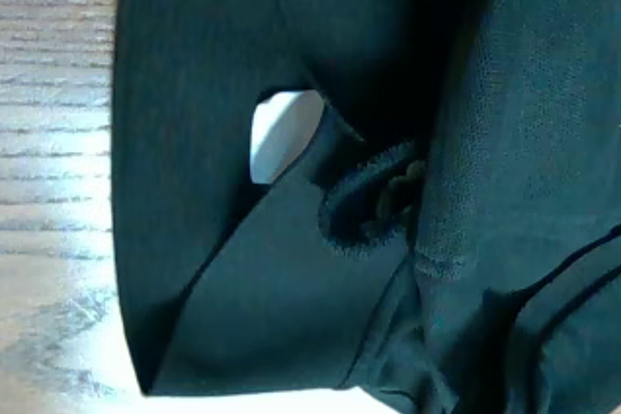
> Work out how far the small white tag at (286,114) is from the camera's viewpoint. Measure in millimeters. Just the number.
187
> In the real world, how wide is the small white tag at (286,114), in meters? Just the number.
0.018
